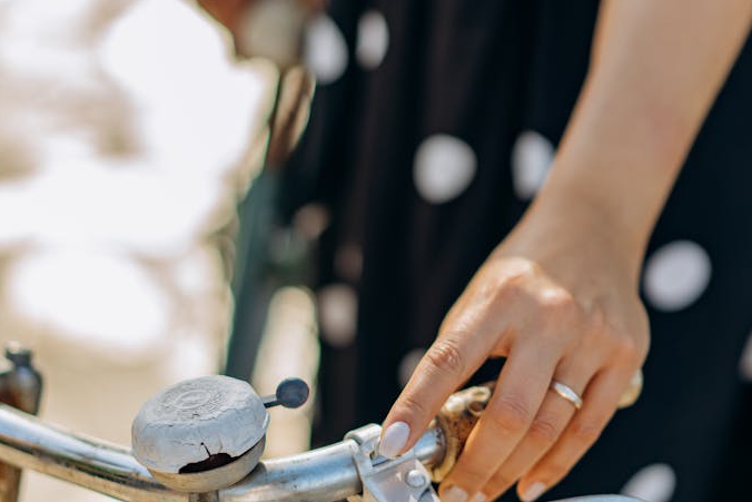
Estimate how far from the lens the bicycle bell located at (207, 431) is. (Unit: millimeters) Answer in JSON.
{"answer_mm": 827}
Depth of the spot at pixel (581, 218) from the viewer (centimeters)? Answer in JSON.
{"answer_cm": 99.3}
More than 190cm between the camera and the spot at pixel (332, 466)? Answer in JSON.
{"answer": false}
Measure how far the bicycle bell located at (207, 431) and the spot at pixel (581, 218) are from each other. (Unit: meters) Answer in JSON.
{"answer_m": 0.263}
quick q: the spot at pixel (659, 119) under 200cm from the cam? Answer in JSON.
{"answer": true}
